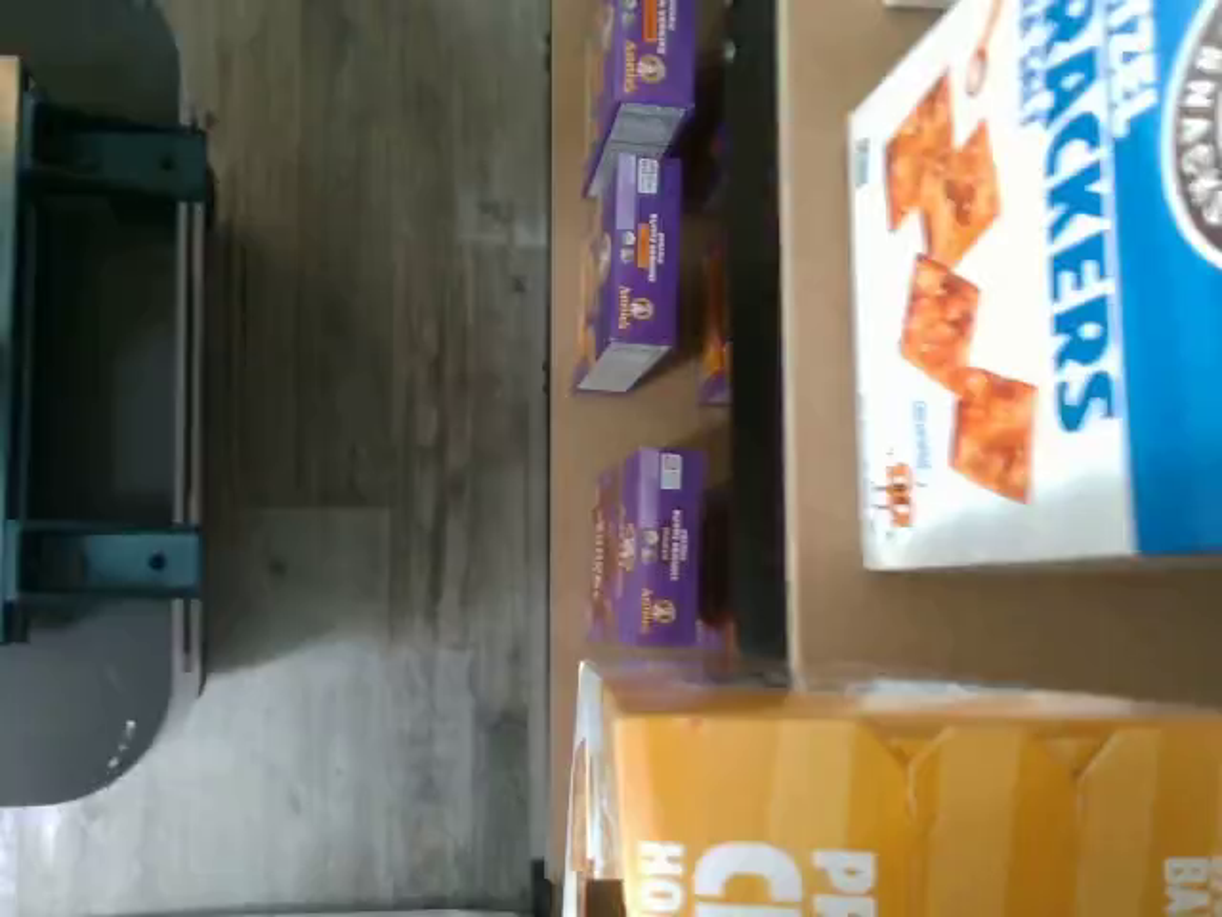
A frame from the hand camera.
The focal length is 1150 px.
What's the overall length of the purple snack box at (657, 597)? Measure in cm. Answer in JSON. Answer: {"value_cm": 13.4}
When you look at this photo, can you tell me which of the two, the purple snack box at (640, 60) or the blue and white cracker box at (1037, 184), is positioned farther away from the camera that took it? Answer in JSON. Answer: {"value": "purple snack box"}
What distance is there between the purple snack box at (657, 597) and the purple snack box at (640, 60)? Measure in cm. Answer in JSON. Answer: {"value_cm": 38.3}
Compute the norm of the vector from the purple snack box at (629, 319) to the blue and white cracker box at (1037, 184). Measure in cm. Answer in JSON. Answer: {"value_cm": 56.7}
